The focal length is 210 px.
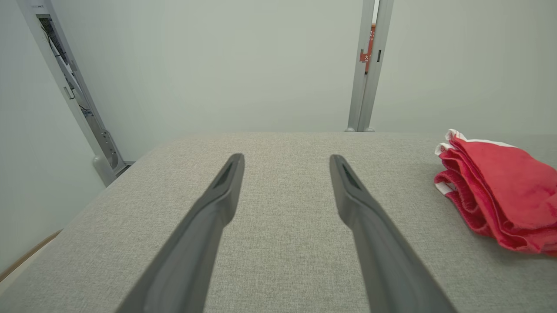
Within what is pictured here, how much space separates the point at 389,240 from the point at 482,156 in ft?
0.984

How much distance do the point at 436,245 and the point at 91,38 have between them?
1.032m

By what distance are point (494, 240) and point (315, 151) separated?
0.848ft

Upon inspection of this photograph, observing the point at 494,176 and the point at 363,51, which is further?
the point at 363,51

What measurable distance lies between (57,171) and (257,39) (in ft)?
2.205

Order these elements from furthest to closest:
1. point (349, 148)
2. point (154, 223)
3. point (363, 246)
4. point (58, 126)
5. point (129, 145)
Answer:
point (129, 145) > point (58, 126) > point (349, 148) > point (154, 223) > point (363, 246)

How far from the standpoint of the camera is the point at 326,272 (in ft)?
0.679

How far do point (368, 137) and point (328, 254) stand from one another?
0.289 m

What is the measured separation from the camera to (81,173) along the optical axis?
61.1 cm

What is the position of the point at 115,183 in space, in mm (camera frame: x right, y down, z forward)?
(-296, 61, 377)

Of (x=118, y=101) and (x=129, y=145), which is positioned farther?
(x=129, y=145)

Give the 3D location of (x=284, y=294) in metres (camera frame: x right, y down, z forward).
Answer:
(0.006, 0.134, 0.193)

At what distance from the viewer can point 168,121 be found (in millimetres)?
822

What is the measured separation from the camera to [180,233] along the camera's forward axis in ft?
0.205

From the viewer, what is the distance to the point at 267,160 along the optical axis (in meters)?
0.373

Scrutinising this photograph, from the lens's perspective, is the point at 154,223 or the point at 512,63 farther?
the point at 512,63

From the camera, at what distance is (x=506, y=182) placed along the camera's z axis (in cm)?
22.7

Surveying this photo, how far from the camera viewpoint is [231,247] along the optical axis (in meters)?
0.235

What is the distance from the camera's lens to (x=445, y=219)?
24.6cm

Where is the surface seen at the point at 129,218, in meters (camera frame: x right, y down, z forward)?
(-0.203, 0.093, 0.283)

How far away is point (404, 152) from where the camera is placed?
37.8 cm

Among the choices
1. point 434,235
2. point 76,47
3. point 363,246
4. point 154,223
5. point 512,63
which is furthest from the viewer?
point 76,47

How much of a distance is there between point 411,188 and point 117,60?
92.7cm
